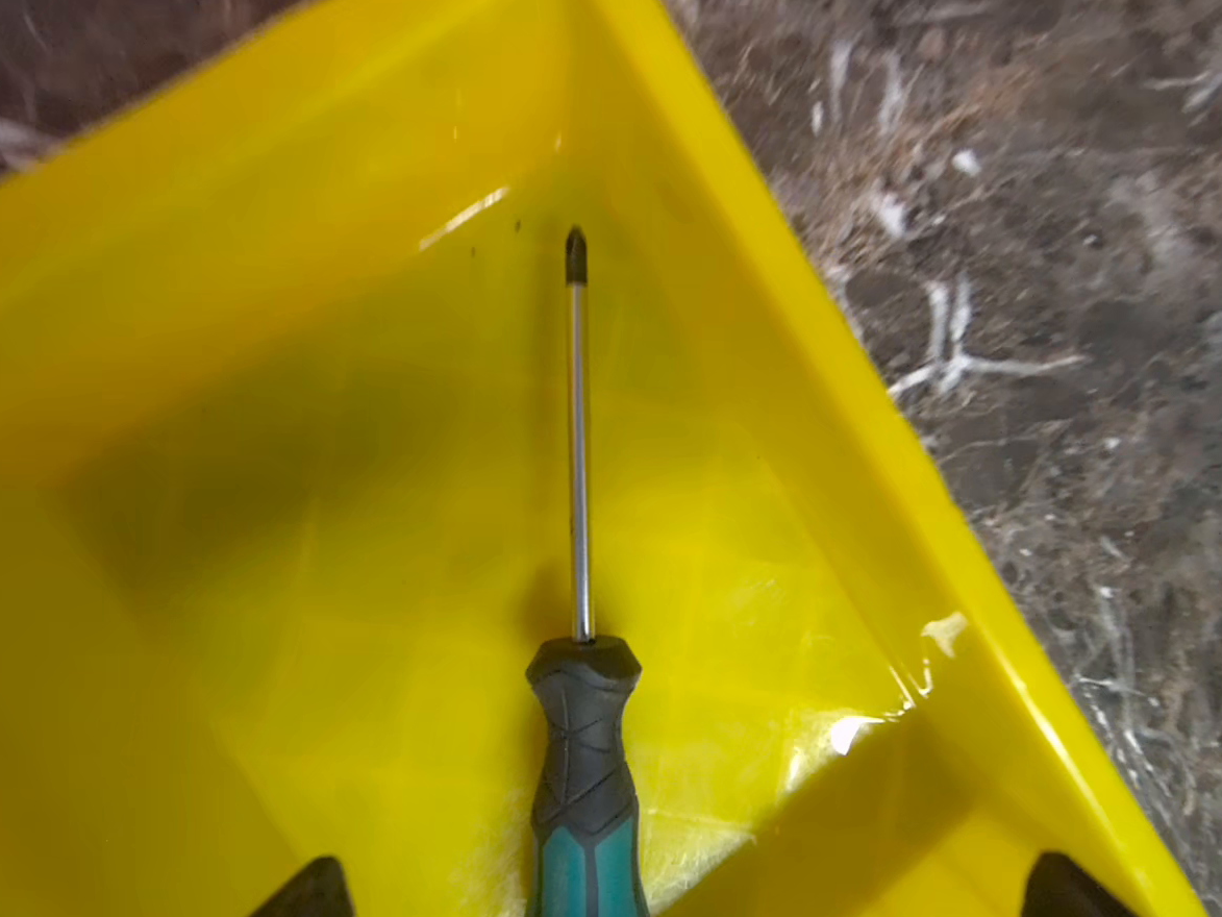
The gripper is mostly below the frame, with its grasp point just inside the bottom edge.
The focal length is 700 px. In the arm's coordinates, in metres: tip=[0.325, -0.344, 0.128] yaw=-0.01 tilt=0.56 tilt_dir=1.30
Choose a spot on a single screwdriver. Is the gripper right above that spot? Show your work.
Single screwdriver: at (583, 863)
Going straight down, the gripper lands at: (634, 720)
Offset right in the image ≈ -0.014 m
Offset up in the image ≈ -0.022 m
Image right, in the arm's axes = (cos(yaw), sin(yaw)) = (cos(-0.01), sin(-0.01)) = (1.000, -0.010)
Image up, in the arm's axes = (-sin(yaw), cos(yaw)) = (0.010, 1.000)
Move = offset right * image right + offset up * image up = -0.014 * (1.000, -0.010) + (-0.022) * (0.010, 1.000) = (-0.014, -0.022) m
New position = tip + move = (0.325, -0.344) + (-0.014, -0.022) = (0.311, -0.366) m
Length of the move = sqrt((-0.014)^2 + (-0.022)^2) = 0.026 m
Lined up (within 0.02 m)? 0.026 >= 0.02, so no
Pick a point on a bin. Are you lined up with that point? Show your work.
Bin: at (28, 345)
Going straight down, the gripper lands at: (634, 720)
Offset right in the image ≈ -0.113 m
Offset up in the image ≈ 0.079 m
Image right, in the arm's axes = (cos(yaw), sin(yaw)) = (cos(-0.01), sin(-0.01)) = (1.000, -0.010)
Image up, in the arm's axes = (-sin(yaw), cos(yaw)) = (0.010, 1.000)
Move = offset right * image right + offset up * image up = -0.113 * (1.000, -0.010) + 0.079 * (0.010, 1.000) = (-0.112, 0.080) m
New position = tip + move = (0.325, -0.344) + (-0.112, 0.080) = (0.213, -0.264) m
Length of the move = sqrt((-0.112)^2 + 0.080^2) = 0.138 m
Lined up (within 0.02 m)? 0.138 >= 0.02, so no
